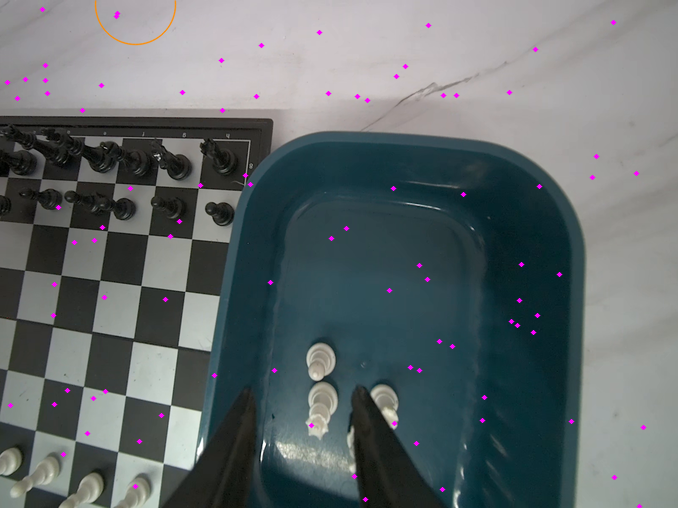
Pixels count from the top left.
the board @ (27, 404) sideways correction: left by 21 cm
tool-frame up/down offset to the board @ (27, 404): down by 11 cm
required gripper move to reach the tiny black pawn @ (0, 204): left by 24 cm; up by 1 cm; forward by 16 cm
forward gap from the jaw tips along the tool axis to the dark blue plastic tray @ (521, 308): 6 cm
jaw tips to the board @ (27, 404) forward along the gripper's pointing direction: 8 cm
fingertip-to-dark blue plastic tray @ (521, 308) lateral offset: right by 12 cm
